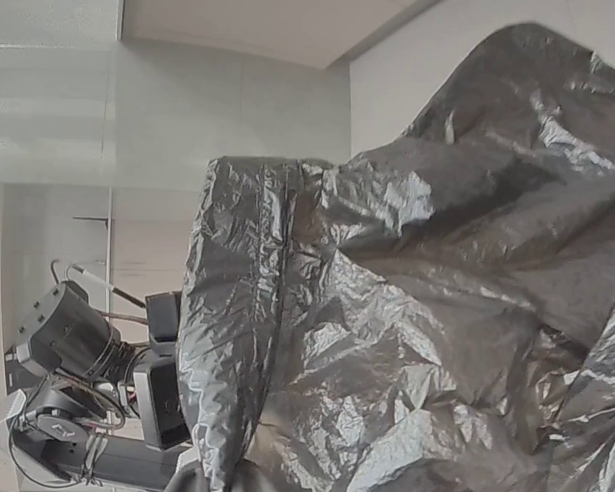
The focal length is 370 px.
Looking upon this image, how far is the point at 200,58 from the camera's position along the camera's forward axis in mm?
1025

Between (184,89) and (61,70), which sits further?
(184,89)

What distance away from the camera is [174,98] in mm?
987

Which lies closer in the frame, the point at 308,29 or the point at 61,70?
the point at 61,70

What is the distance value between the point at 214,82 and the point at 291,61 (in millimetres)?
282

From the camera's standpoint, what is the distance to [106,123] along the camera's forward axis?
34.90 inches

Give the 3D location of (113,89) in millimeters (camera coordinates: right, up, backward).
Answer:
(-514, 447, -897)

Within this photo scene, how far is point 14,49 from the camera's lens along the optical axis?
74.6 cm

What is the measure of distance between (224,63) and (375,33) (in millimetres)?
476

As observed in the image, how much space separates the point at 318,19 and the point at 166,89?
462 millimetres

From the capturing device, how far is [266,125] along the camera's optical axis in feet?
3.724

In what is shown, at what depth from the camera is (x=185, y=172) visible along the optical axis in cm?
100.1

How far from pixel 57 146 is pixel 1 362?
1.967 metres

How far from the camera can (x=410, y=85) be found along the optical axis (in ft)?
3.416

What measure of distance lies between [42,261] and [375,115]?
91.16 inches

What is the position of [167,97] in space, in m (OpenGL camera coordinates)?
(-0.381, 0.431, -0.976)

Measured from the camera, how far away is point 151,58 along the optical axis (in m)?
0.950

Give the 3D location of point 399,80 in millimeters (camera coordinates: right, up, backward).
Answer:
(285, 482, -1076)

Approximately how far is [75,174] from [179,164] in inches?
11.43

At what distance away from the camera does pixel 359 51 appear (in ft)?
3.973

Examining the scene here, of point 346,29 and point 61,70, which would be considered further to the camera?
point 346,29
